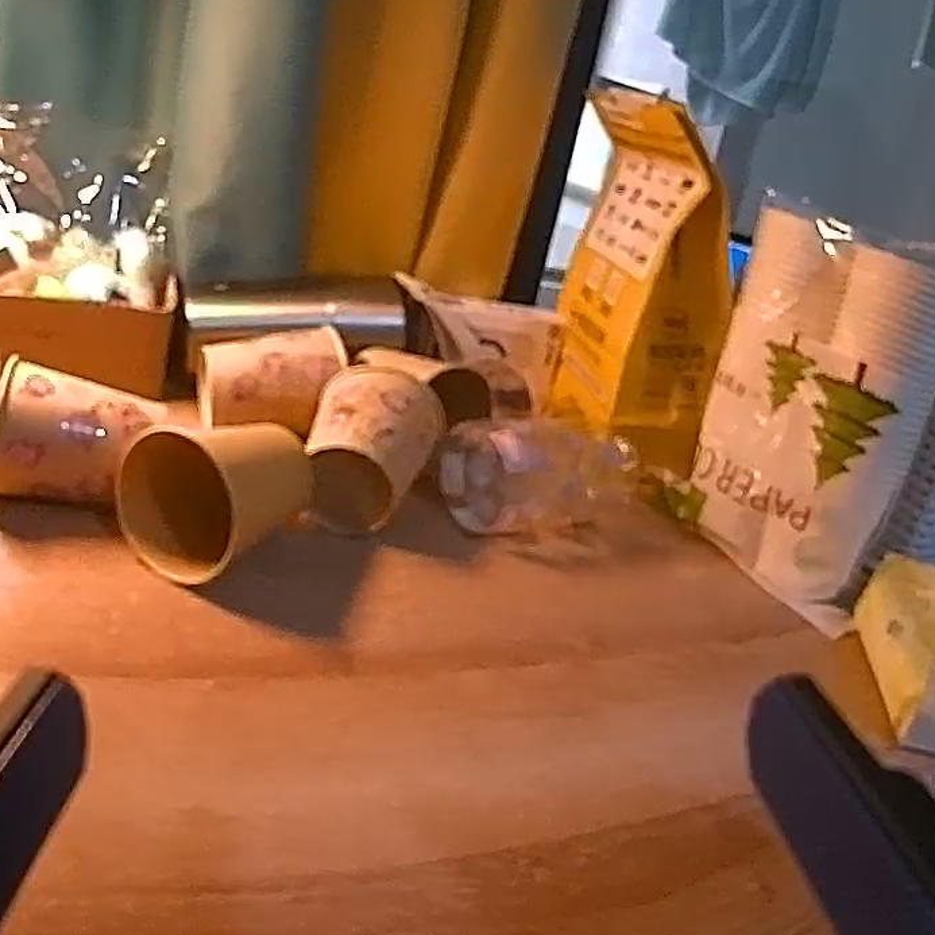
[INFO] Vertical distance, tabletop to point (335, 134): 0.184 meters.
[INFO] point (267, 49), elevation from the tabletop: 0.235 meters.
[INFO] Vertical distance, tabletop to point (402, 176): 0.162 meters.
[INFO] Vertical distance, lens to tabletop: 0.220 meters.
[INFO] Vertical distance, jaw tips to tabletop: 0.135 meters.
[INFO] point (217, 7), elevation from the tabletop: 0.259 meters.
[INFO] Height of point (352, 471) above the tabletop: 0.036 meters.
